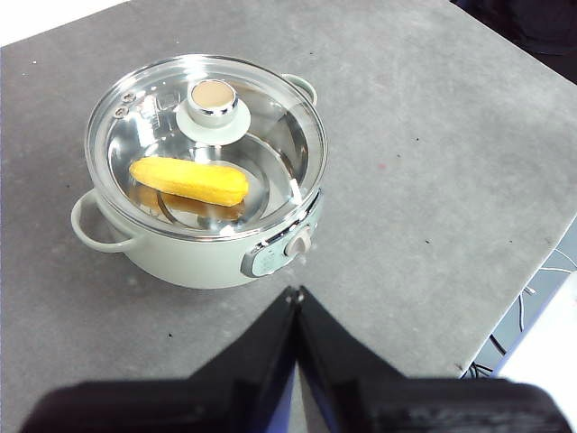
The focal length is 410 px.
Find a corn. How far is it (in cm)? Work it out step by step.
Pixel: (221, 185)
Edge pixels: (129, 168), (247, 190)
Span in pixels = √((247 - 129)² + (190 - 168)²) = 120 px
Physical span ≈ 13.0 cm
Distance from the camera = focal length × physical span / span in pixels = 410 × 13.0 / 120 = 44.4 cm
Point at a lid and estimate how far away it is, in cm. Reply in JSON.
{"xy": [213, 110], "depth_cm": 36.7}
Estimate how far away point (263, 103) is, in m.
0.487
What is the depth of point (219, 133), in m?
0.382
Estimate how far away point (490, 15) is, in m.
1.403
